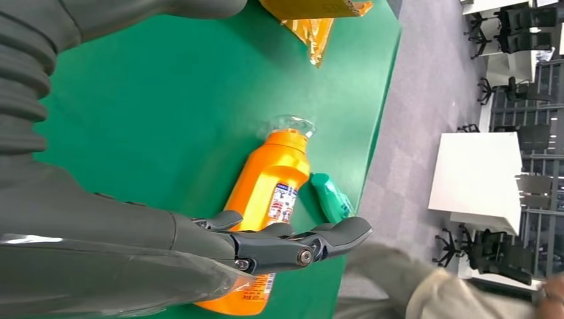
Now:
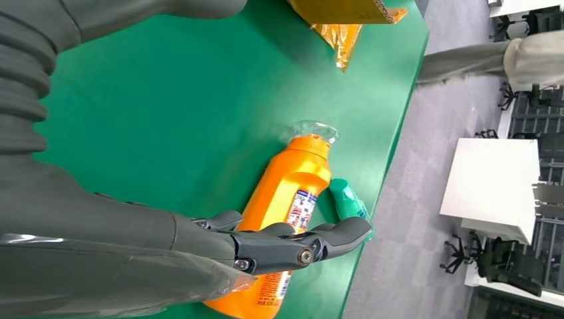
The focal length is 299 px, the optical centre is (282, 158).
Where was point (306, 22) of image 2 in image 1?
[276, 19]
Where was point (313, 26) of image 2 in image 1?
[284, 22]
